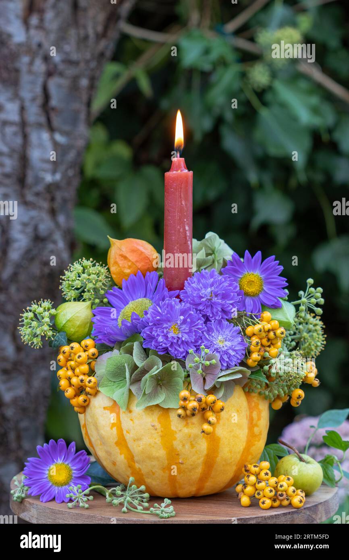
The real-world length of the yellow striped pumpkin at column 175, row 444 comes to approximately 13.7 cm.
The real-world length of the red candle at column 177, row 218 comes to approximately 14.2 cm.
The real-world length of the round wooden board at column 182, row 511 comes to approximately 24.5 cm.
